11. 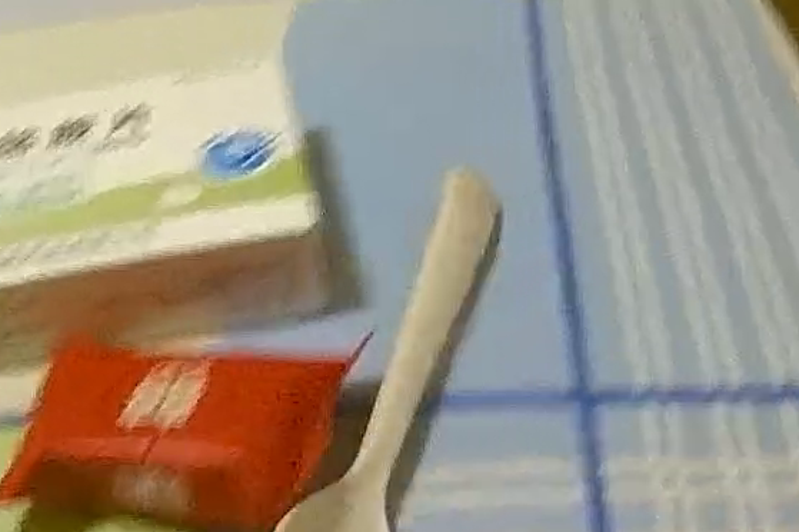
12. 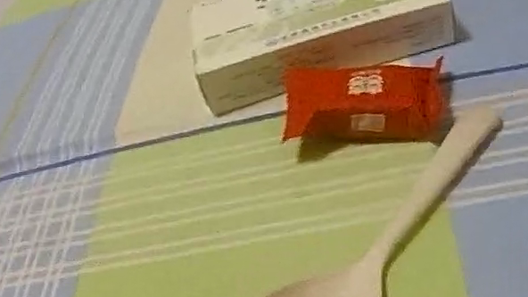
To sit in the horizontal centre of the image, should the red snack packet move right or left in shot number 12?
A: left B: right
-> A
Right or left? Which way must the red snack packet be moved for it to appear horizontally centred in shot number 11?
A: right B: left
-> A
